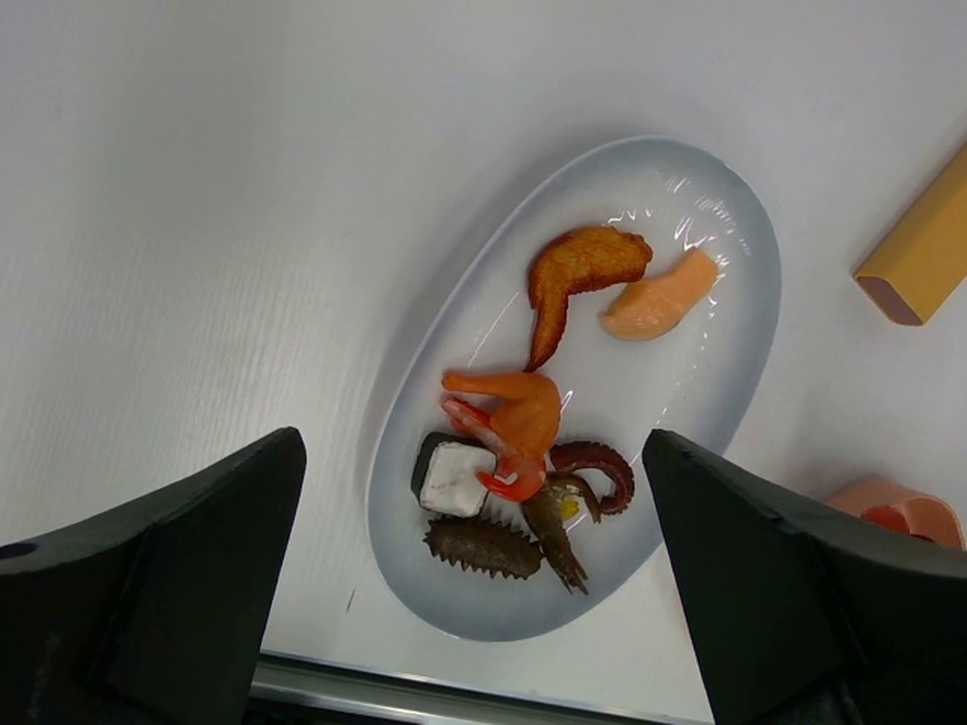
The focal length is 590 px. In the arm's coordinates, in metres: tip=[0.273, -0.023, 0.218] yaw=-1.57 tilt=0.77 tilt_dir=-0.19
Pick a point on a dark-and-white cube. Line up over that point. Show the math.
Dark-and-white cube: pixel (454, 476)
Spot straight below the gripper: (421, 364)
Error right in the picture: about 0.018 m
Error up in the picture: about -0.062 m
Picture right, in the arm's axes = (cos(yaw), sin(yaw)) = (cos(-1.57), sin(-1.57)) = (0.001, -1.000)
Picture up, in the arm's axes = (-sin(yaw), cos(yaw)) = (1.000, 0.001)
Move = error right * picture right + error up * picture up = 0.018 * (0.001, -1.000) + (-0.062) * (1.000, 0.001) = (-0.062, -0.018) m
Goal = tip + move = (0.273, -0.023) + (-0.062, -0.018) = (0.211, -0.041) m
Distance to move = sqrt((-0.062)^2 + (-0.018)^2) = 0.065 m
Lined up before the move (within 0.02 m)? 0.065 >= 0.02, so no
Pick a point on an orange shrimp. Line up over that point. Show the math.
Orange shrimp: pixel (522, 416)
Spot straight below the gripper: (421, 364)
Error right in the picture: about 0.056 m
Error up in the picture: about -0.029 m
Picture right, in the arm's axes = (cos(yaw), sin(yaw)) = (cos(-1.57), sin(-1.57)) = (0.001, -1.000)
Picture up, in the arm's axes = (-sin(yaw), cos(yaw)) = (1.000, 0.001)
Move = error right * picture right + error up * picture up = 0.056 * (0.001, -1.000) + (-0.029) * (1.000, 0.001) = (-0.029, -0.056) m
Goal = tip + move = (0.273, -0.023) + (-0.029, -0.056) = (0.244, -0.079) m
Distance to move = sqrt((-0.029)^2 + (-0.056)^2) = 0.063 m
Lined up before the move (within 0.02 m)? 0.063 >= 0.02, so no
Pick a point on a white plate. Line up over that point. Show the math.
White plate: pixel (710, 393)
Spot straight below the gripper: (421, 364)
Error right in the picture: about 0.182 m
Error up in the picture: about -0.020 m
Picture right, in the arm's axes = (cos(yaw), sin(yaw)) = (cos(-1.57), sin(-1.57)) = (0.001, -1.000)
Picture up, in the arm's axes = (-sin(yaw), cos(yaw)) = (1.000, 0.001)
Move = error right * picture right + error up * picture up = 0.182 * (0.001, -1.000) + (-0.020) * (1.000, 0.001) = (-0.020, -0.182) m
Goal = tip + move = (0.273, -0.023) + (-0.020, -0.182) = (0.253, -0.205) m
Distance to move = sqrt((-0.020)^2 + (-0.182)^2) = 0.183 m
Lined up before the move (within 0.02 m)? 0.183 >= 0.02, so no
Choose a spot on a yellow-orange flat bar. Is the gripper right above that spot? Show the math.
Yellow-orange flat bar: pixel (922, 257)
Spot straight below the gripper: (421, 364)
Error right in the picture: about 0.320 m
Error up in the picture: about 0.068 m
Picture right, in the arm's axes = (cos(yaw), sin(yaw)) = (cos(-1.57), sin(-1.57)) = (0.001, -1.000)
Picture up, in the arm's axes = (-sin(yaw), cos(yaw)) = (1.000, 0.001)
Move = error right * picture right + error up * picture up = 0.320 * (0.001, -1.000) + 0.068 * (1.000, 0.001) = (0.068, -0.320) m
Goal = tip + move = (0.273, -0.023) + (0.068, -0.320) = (0.341, -0.343) m
Distance to move = sqrt(0.068^2 + (-0.320)^2) = 0.327 m
Lined up (within 0.02 m)? 0.327 >= 0.02, so no
